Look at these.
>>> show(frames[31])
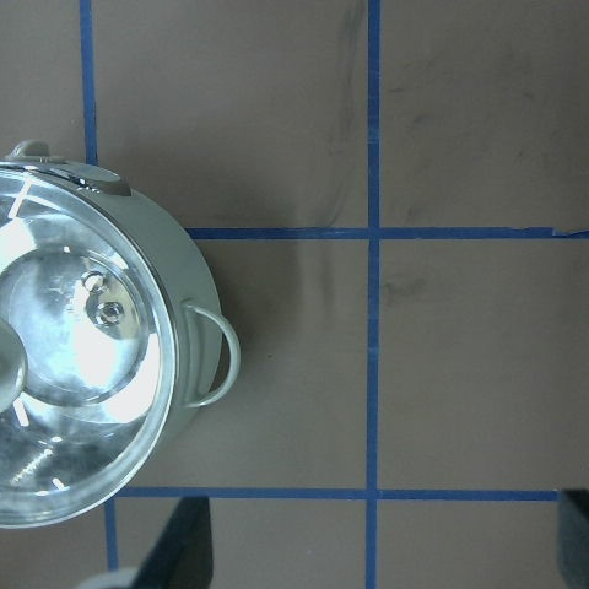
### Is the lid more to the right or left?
left

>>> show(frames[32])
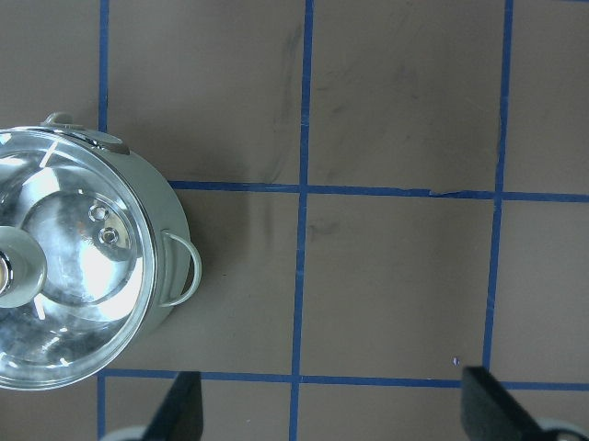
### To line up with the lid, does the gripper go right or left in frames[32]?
left

